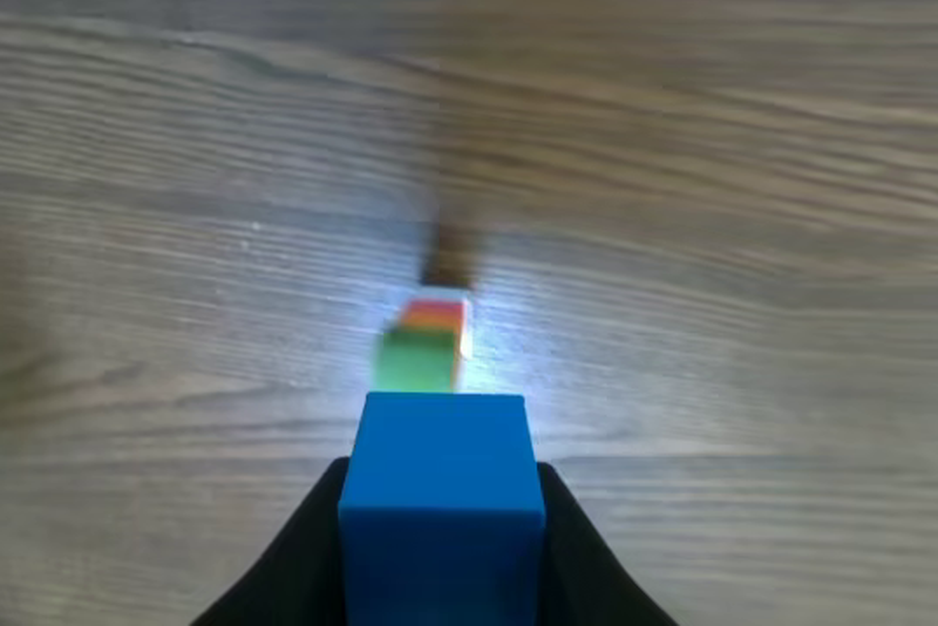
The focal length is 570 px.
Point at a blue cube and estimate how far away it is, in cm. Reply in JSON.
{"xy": [441, 504], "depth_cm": 7.5}
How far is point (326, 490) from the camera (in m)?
0.083
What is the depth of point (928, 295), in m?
0.262
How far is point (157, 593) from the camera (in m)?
0.326
